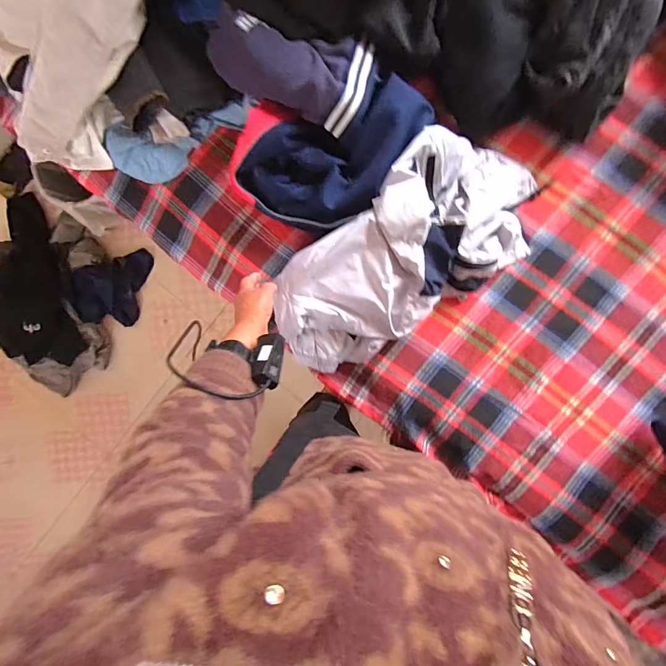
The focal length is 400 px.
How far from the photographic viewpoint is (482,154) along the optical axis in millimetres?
676

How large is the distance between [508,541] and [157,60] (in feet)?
2.537

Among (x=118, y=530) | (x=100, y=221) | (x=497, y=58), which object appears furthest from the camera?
(x=100, y=221)

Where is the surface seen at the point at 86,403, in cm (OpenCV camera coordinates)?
(-79.8, 22.7, 129.7)

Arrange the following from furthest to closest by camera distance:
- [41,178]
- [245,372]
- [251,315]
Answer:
[41,178]
[251,315]
[245,372]

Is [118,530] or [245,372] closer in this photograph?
[118,530]

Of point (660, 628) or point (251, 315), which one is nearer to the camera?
point (251, 315)

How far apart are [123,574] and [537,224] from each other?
0.753 metres

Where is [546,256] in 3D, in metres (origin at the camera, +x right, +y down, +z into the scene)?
(0.372, -0.133, 0.697)

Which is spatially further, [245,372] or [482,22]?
[482,22]

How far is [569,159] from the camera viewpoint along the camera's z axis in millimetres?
674

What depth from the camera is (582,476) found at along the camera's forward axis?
70.4 cm

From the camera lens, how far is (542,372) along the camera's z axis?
70.8 cm

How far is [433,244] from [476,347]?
0.693ft

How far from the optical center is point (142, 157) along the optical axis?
701 mm

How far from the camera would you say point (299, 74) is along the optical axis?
1.945 ft

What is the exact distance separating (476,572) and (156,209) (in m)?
0.739

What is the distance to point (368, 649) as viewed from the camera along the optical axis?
0.540 ft

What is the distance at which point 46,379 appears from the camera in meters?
1.264

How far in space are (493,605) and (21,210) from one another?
5.090 feet

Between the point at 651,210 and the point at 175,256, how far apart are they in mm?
842

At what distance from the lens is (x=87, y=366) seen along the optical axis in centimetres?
123.7

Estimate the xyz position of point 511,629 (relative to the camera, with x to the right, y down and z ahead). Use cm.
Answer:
(9.8, 16.2, 21.9)
